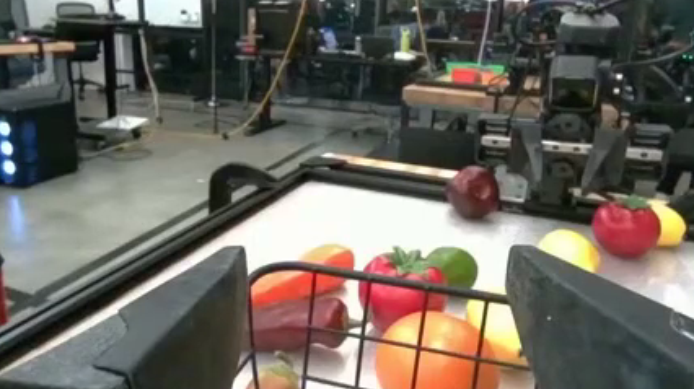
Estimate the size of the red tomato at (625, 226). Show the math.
Physical size ≈ 6.4 cm
Endpoints: (620, 202), (633, 258)
Size in pixels = √((633 − 620)² + (258 − 202)²) = 57 px
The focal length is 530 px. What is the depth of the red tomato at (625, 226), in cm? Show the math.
Depth = focal length × physical size ÷ size in pixels = 530 × 6.4 ÷ 57 = 59.5 cm
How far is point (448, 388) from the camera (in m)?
0.300
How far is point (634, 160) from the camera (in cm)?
52.2
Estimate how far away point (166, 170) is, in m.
3.604
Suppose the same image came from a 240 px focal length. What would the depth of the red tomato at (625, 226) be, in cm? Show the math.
Depth = focal length × physical size ÷ size in pixels = 240 × 6.4 ÷ 57 = 26.9 cm
